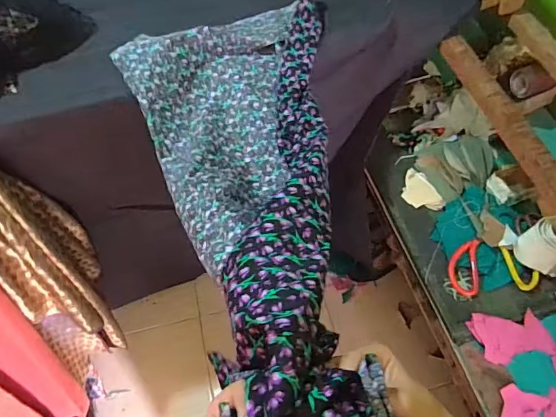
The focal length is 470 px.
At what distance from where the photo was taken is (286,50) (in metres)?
0.749

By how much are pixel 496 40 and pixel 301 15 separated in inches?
20.17

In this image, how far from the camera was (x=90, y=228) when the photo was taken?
1113 mm

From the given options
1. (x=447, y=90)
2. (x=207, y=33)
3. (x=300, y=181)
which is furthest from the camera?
(x=447, y=90)

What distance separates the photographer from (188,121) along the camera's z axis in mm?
730

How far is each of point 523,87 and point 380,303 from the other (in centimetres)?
71.4

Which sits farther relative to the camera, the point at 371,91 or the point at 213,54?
the point at 371,91

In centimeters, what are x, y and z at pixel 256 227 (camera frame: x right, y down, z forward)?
(-2.0, 2.0, 44.6)

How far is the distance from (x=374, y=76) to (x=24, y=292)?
751mm

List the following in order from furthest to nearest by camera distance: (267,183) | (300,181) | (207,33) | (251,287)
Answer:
(207,33) → (267,183) → (300,181) → (251,287)

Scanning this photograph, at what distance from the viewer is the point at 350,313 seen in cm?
141.4

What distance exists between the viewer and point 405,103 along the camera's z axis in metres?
1.018

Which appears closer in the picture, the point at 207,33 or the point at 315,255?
the point at 315,255

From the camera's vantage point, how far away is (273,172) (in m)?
0.653

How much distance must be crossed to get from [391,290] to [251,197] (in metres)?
0.898

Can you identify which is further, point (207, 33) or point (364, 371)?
point (207, 33)

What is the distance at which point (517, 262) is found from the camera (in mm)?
803

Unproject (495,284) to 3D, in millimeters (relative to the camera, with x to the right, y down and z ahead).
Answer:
(385, 135, 795)

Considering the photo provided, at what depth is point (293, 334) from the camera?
12.41 inches

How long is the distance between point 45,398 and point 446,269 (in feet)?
2.741

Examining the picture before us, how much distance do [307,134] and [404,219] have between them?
352mm

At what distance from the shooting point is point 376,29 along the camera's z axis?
0.831 metres

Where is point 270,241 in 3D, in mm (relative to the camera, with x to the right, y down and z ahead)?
(-7, 31, 428)
